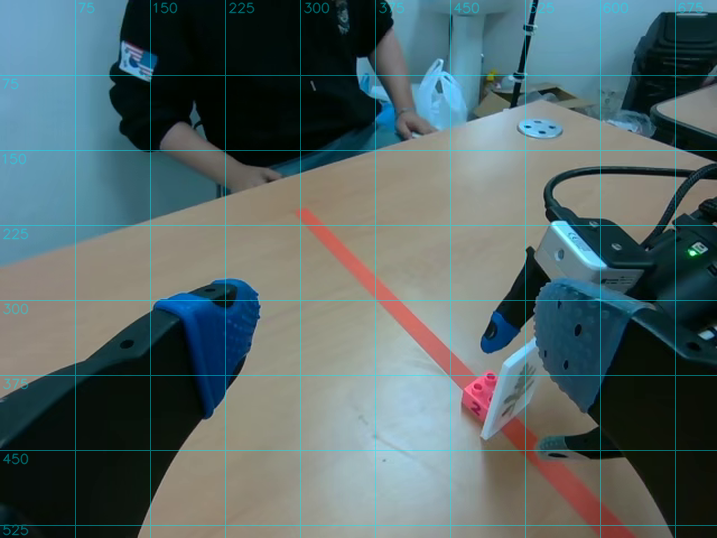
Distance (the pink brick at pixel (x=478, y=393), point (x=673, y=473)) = 274 millimetres
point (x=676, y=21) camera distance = 1976 millimetres
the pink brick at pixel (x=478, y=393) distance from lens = 352 millimetres
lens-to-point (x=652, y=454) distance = 91 millimetres
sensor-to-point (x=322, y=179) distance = 661 millimetres
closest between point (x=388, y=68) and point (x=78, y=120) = point (x=78, y=120)
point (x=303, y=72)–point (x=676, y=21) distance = 2030 millimetres
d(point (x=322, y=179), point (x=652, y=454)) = 611 millimetres
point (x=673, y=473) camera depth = 86 millimetres
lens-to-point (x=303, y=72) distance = 884 millimetres
